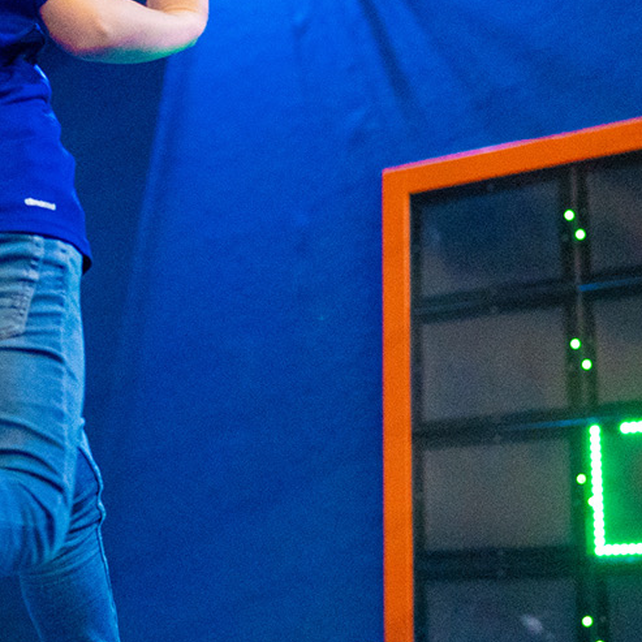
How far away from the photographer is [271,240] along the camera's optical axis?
6.19 m

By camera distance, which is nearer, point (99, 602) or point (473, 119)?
point (99, 602)

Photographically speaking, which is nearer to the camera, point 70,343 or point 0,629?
point 70,343

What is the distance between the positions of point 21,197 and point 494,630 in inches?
144

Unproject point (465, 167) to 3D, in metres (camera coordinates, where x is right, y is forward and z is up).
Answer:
(0.59, 5.32, 0.63)

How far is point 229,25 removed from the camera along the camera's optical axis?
6.63 m

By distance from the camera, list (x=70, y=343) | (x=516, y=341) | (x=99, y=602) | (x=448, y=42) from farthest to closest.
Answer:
(x=448, y=42), (x=516, y=341), (x=99, y=602), (x=70, y=343)

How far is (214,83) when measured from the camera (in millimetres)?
6609

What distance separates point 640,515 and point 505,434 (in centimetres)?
60

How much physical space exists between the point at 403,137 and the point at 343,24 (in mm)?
754

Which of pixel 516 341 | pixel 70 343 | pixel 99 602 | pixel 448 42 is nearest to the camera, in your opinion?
pixel 70 343

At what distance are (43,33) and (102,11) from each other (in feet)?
0.65

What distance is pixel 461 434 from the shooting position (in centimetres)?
505

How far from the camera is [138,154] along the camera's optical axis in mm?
6798

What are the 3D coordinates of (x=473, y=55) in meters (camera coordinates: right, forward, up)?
(0.68, 5.77, 1.19)

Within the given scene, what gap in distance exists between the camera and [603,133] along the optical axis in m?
4.97

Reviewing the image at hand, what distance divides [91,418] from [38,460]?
521 centimetres

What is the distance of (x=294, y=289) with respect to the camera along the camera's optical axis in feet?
19.8

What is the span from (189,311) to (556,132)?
2044mm

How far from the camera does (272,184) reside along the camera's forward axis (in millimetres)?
6254

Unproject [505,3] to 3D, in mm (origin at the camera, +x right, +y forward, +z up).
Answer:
(819, 5746, 1416)

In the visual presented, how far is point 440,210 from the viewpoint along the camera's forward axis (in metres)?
5.38
